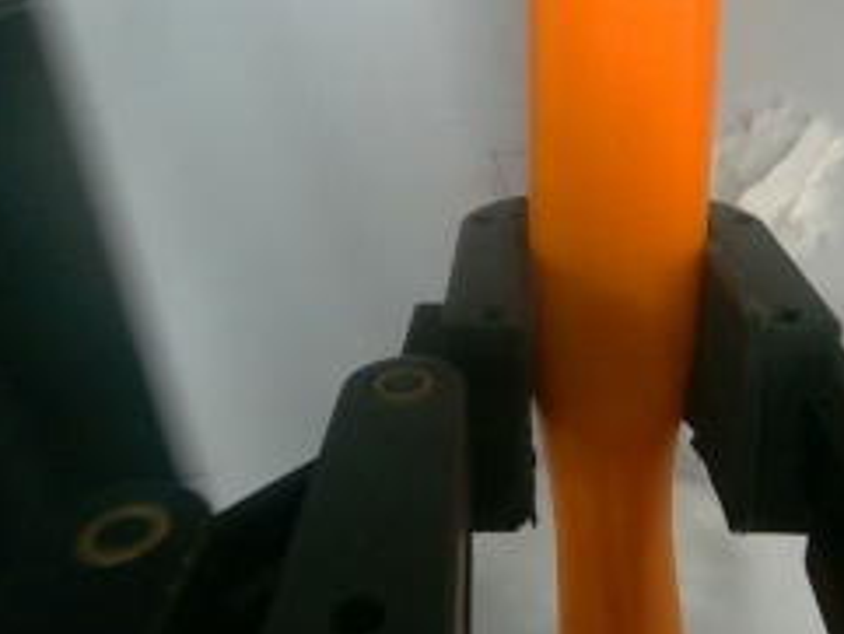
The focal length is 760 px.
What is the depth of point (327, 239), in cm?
17.5
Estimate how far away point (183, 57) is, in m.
0.184
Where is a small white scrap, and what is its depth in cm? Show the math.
Location: (782, 152)
Edge pixels: (730, 129), (832, 202)
Size in the image = sqrt((832 - 730)^2 + (202 - 129)^2) = 125 px
Physical size ≈ 2.6 cm
Distance = focal length * physical size / size in the image = 760 * 2.6 / 125 = 15.8 cm
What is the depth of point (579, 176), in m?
0.087
